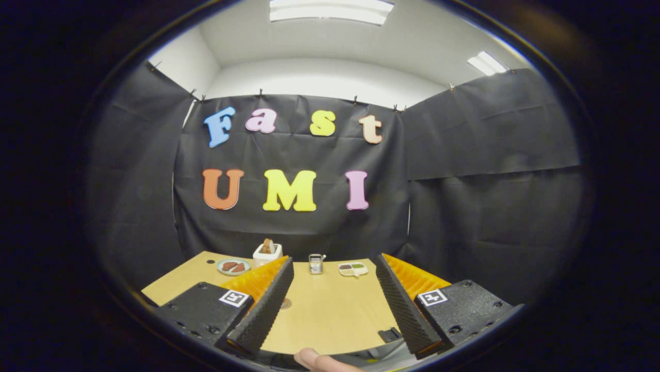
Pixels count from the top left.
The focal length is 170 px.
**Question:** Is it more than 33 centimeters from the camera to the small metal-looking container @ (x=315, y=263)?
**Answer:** yes

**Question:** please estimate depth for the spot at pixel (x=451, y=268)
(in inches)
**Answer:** 31.1 inches

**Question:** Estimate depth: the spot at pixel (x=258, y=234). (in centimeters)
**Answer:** 96.2 centimeters

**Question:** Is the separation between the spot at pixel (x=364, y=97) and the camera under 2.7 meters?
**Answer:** yes

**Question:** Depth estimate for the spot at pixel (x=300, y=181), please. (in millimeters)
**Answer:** 1074 millimeters

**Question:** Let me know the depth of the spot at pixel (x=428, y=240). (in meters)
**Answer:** 1.034 meters

